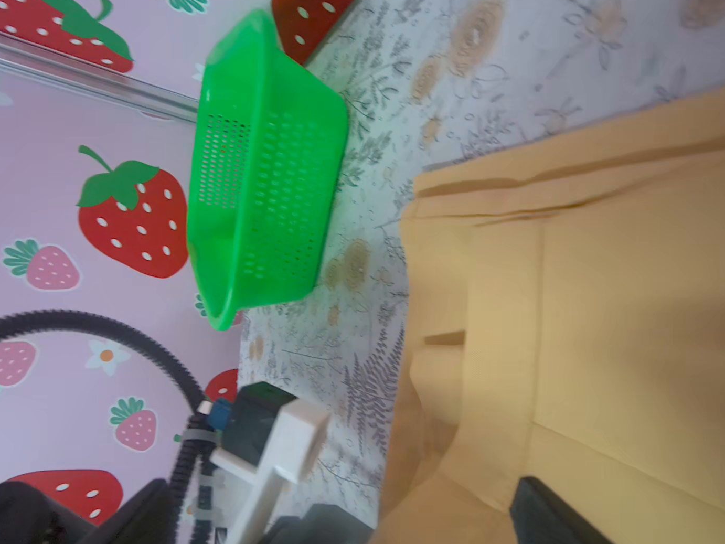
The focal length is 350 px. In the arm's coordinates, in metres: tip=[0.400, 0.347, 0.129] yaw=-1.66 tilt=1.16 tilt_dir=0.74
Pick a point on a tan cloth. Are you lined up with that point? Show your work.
Tan cloth: at (628, 355)
Going straight down, the gripper lands at: (572, 459)
Error right in the picture ≈ 0.030 m
Error up in the picture ≈ 0.039 m
Picture right, in the arm's axes = (cos(yaw), sin(yaw)) = (cos(-1.66), sin(-1.66)) = (-0.089, -0.996)
Picture up, in the arm's axes = (-sin(yaw), cos(yaw)) = (0.996, -0.089)
Move = error right × picture right + error up × picture up = 0.030 × (-0.089, -0.996) + 0.039 × (0.996, -0.089) = (0.036, -0.033) m
New position = tip + move = (0.400, 0.347) + (0.036, -0.033) = (0.436, 0.314) m
Distance to move = √(0.036² + (-0.033)²) = 0.049 m
Lined up (within 0.02 m)? 0.049 ≥ 0.02, so no
